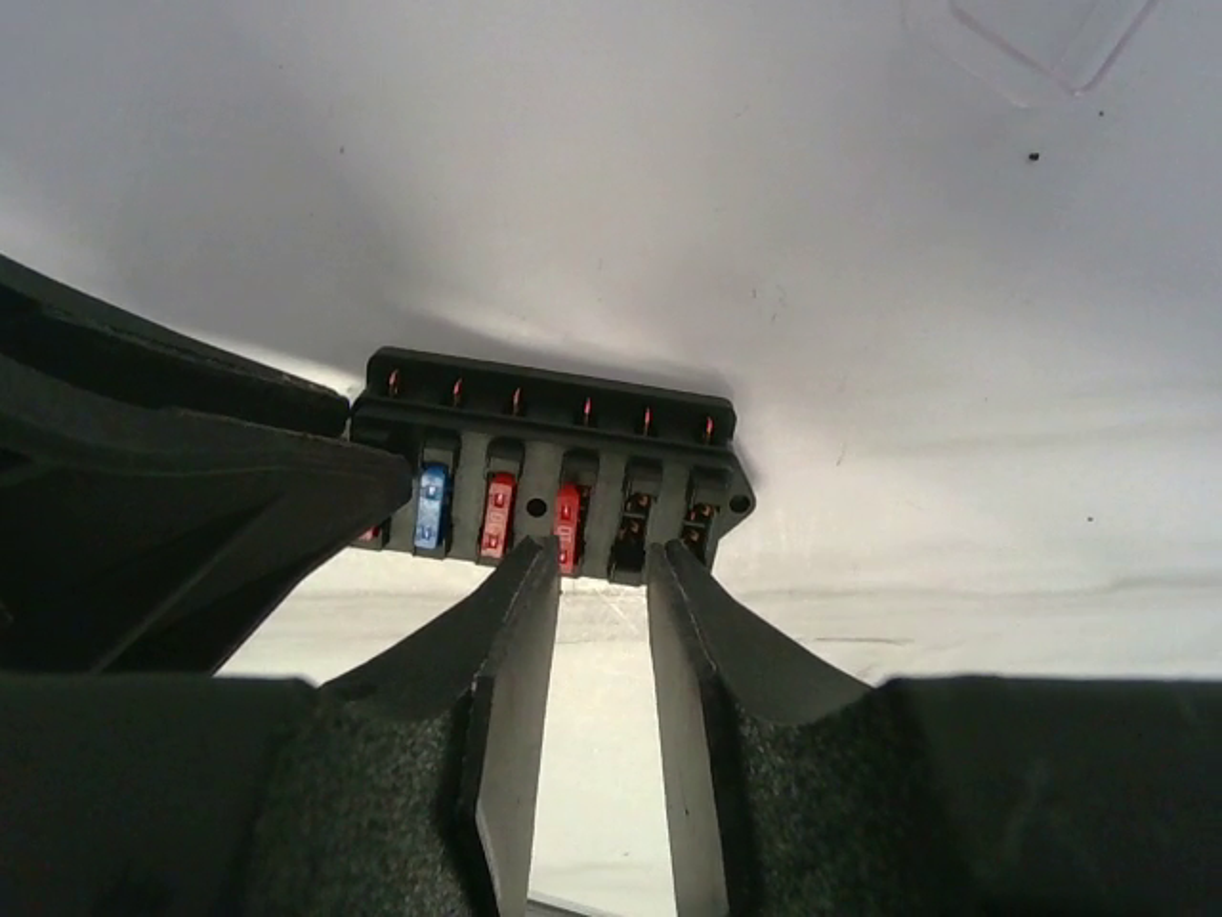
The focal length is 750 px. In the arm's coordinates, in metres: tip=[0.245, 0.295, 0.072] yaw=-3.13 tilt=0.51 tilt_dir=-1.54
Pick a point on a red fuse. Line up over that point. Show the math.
Red fuse: at (499, 507)
Spot straight below the gripper: (594, 491)
Error right in the picture: about -0.022 m
Error up in the picture: about -0.003 m
Picture right, in the arm's axes = (cos(yaw), sin(yaw)) = (cos(-3.13), sin(-3.13)) = (-1.000, -0.012)
Picture up, in the arm's axes = (-sin(yaw), cos(yaw)) = (0.012, -1.000)
Move = error right * picture right + error up * picture up = -0.022 * (-1.000, -0.012) + (-0.003) * (0.012, -1.000) = (0.022, 0.003) m
Goal = tip + move = (0.245, 0.295) + (0.022, 0.003) = (0.267, 0.298) m
Length of the move = sqrt(0.022^2 + 0.003^2) = 0.022 m
Lined up before the move (within 0.02 m)? 0.022 >= 0.02, so no
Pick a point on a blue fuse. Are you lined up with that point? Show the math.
Blue fuse: at (434, 478)
Spot straight below the gripper: (594, 491)
Error right in the picture: about -0.036 m
Error up in the picture: about 0.005 m
Picture right, in the arm's axes = (cos(yaw), sin(yaw)) = (cos(-3.13), sin(-3.13)) = (-1.000, -0.012)
Picture up, in the arm's axes = (-sin(yaw), cos(yaw)) = (0.012, -1.000)
Move = error right * picture right + error up * picture up = -0.036 * (-1.000, -0.012) + 0.005 * (0.012, -1.000) = (0.036, -0.005) m
Goal = tip + move = (0.245, 0.295) + (0.036, -0.005) = (0.281, 0.290) m
Length of the move = sqrt(0.036^2 + (-0.005)^2) = 0.036 m
Lined up (within 0.02 m)? 0.036 >= 0.02, so no
